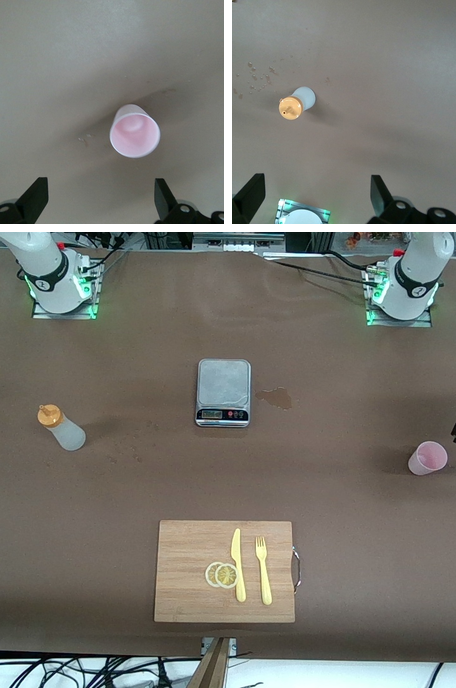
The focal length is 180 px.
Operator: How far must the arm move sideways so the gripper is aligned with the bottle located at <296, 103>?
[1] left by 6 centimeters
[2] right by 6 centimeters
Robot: 1
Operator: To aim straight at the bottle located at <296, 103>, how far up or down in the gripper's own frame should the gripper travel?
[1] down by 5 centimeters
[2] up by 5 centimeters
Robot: 2
